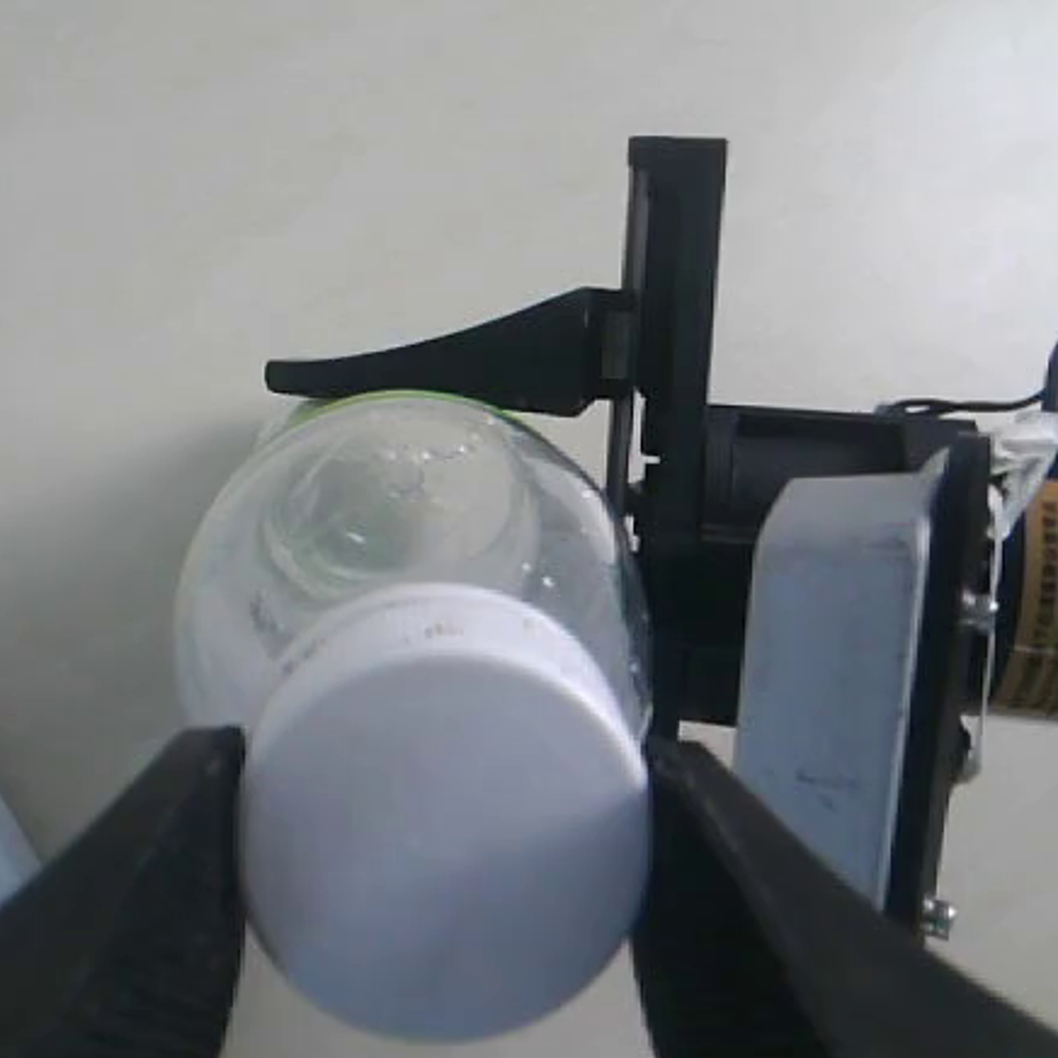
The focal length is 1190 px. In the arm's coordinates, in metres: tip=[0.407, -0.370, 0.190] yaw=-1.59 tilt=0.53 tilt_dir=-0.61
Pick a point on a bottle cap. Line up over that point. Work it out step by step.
Bottle cap: at (445, 816)
Going straight down, the gripper lands at: (200, 683)
Error right in the image ≈ -0.007 m (measured in the arm's xy plane; from this camera angle, the point appears right of the landing spot)
Error up in the image ≈ 0.004 m
Image right, in the arm's axes = (cos(yaw), sin(yaw)) = (cos(-1.59), sin(-1.59)) = (-0.019, -1.000)
Image up, in the arm's axes = (-sin(yaw), cos(yaw)) = (1.000, -0.019)
Move = error right × image right + error up × image up = -0.007 × (-0.019, -1.000) + 0.004 × (1.000, -0.019) = (0.004, 0.007) m
New position = tip + move = (0.407, -0.370) + (0.004, 0.007) = (0.411, -0.363) m
Length of the move = √(0.004² + 0.007²) = 0.008 m
Lined up to begin with (within 0.02 m)? 0.008 < 0.02, so yes
